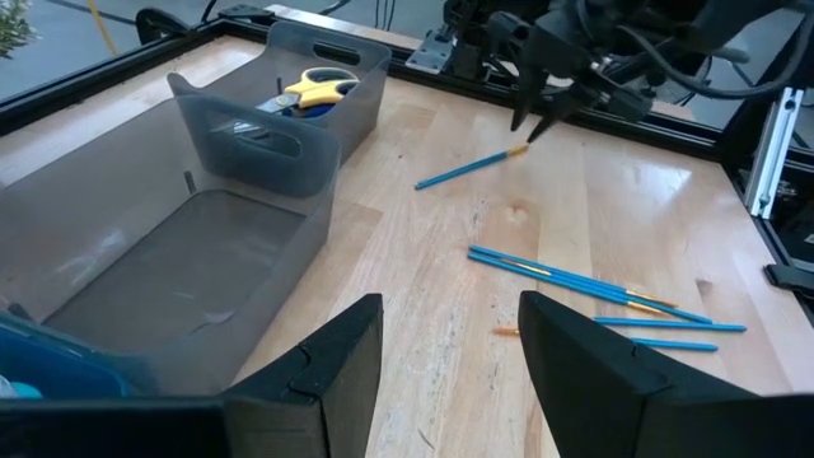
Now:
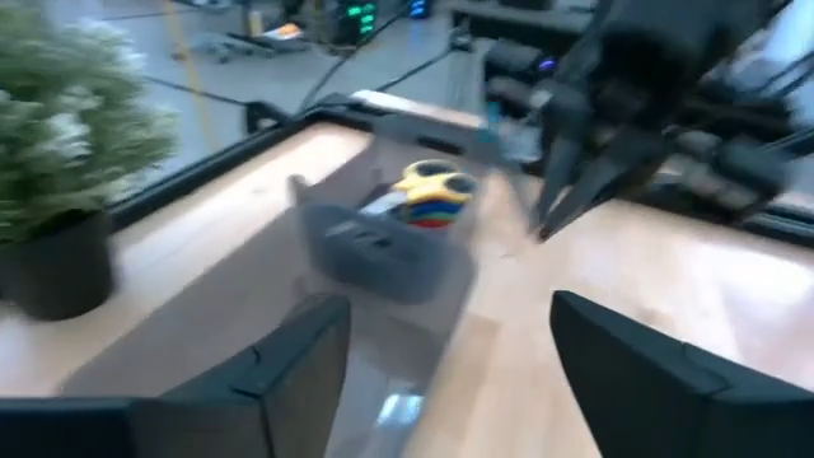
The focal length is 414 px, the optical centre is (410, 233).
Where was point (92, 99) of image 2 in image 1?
out of view
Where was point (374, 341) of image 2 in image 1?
[261, 229]
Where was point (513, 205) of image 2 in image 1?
[413, 114]
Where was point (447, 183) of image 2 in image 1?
[338, 89]
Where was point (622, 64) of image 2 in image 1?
out of view
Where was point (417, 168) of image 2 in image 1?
[311, 74]
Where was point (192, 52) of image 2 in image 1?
out of view
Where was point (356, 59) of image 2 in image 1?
out of view
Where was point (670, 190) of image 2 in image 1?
[560, 99]
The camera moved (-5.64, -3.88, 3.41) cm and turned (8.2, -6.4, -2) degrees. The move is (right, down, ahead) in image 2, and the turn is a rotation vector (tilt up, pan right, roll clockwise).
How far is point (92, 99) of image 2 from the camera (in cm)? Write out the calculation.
Same point in image 1: out of view, so can't triangulate
Depth by eye ≈ 22.6 cm
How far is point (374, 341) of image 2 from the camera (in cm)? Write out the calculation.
Same point in image 1: (261, 229)
Lens distortion: small
Without the rotation = (261, 229) rotated by (-8.2, 6.4, 2) degrees = (310, 283)
Disparity in x = 310 − 374 = -64 px
Pixels from centre = 310 − 410 = -100 px
Depth = (focal length × move right − pixels from centre × move ahead) / disparity = (414 × (-5.64) − (-100) × 3.41) / (-64) = (-2334.96 − (-341)) / (-64) = -1993.96 / (-64) = 31.2 cm
